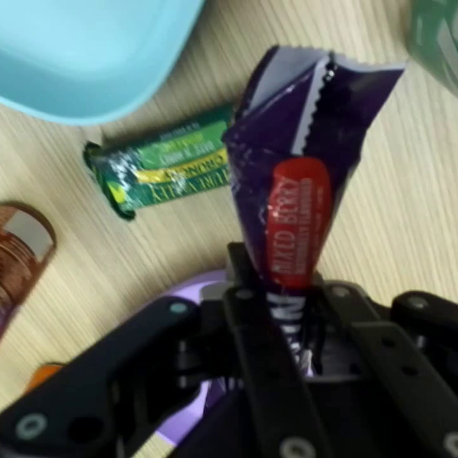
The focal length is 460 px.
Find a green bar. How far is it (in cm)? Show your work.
Position in the image: (177, 159)
Edge pixels: (158, 130), (177, 198)
Size in pixels = √((177 − 158)² + (198 − 130)²) = 71 px
Actual size ≈ 4.1 cm
Distance = focal length × actual size ÷ size in pixels = 460 × 4.1 ÷ 71 = 26.6 cm
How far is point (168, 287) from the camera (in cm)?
34.4
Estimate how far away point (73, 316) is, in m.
0.379
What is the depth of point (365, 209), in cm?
28.3
